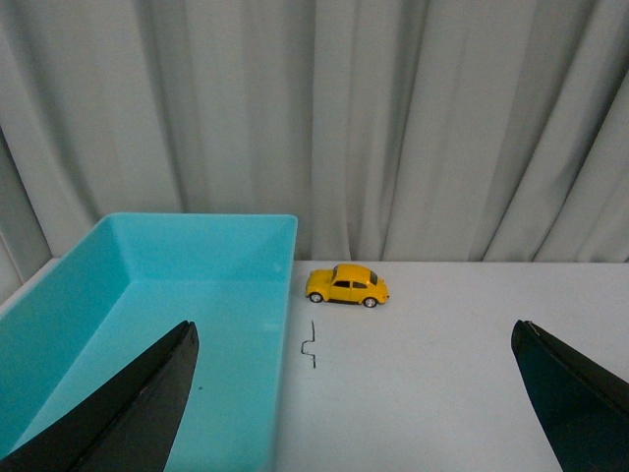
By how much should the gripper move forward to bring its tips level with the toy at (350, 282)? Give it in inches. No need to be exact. Roughly 13 in ahead of the tips.
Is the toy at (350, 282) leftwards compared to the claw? no
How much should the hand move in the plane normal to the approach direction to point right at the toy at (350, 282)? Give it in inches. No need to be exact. You'd move 1 in to the right and 9 in down.
